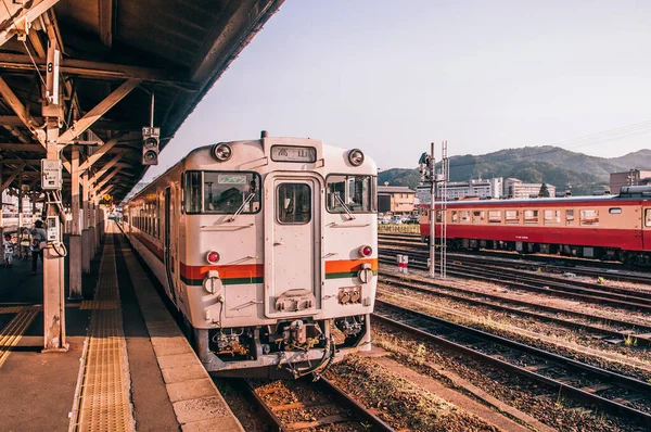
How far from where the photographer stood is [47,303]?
23.7 ft

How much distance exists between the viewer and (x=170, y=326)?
8.90 meters

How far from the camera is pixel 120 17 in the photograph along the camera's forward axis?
9.30 metres

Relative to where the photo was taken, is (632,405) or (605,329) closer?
(632,405)

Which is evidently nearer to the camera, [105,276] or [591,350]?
[591,350]

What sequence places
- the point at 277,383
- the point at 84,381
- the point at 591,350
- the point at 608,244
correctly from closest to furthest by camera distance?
1. the point at 84,381
2. the point at 277,383
3. the point at 591,350
4. the point at 608,244

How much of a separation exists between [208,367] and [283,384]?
1.20 m

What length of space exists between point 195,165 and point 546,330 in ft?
25.6

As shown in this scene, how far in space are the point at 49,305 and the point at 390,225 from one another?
1888 inches

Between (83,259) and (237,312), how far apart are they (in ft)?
38.3

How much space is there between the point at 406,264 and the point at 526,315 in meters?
7.18

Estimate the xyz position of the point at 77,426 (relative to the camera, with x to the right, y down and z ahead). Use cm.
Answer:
(-236, 200, 488)

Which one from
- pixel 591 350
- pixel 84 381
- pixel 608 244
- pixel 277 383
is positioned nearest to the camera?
pixel 84 381

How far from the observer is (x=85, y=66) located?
9852 mm

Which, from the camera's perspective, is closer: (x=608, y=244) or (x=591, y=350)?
(x=591, y=350)

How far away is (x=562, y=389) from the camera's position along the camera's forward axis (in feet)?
22.8

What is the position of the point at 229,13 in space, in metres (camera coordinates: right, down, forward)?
(-1.43, -3.02, 7.64)

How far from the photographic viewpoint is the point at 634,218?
19.7m

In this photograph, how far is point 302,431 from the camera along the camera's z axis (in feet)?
18.8

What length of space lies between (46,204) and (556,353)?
8.56 metres

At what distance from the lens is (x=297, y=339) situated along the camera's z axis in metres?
6.69

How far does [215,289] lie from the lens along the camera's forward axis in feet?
21.1

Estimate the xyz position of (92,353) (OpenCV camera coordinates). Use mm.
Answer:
(-3299, 1946, 7258)
